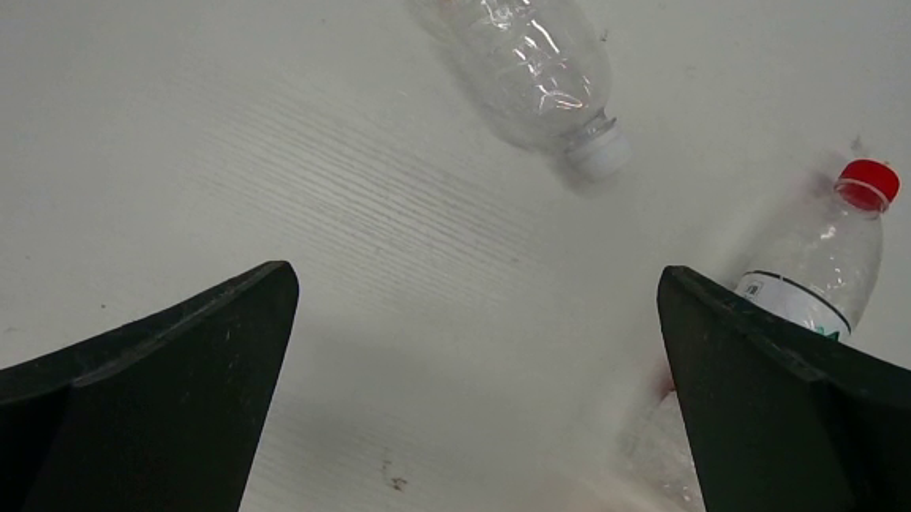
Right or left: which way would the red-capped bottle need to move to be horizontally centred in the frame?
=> left
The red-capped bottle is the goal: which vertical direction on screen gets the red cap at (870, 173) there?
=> down
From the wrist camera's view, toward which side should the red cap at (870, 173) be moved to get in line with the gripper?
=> left
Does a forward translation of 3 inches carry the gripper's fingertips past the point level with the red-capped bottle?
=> no
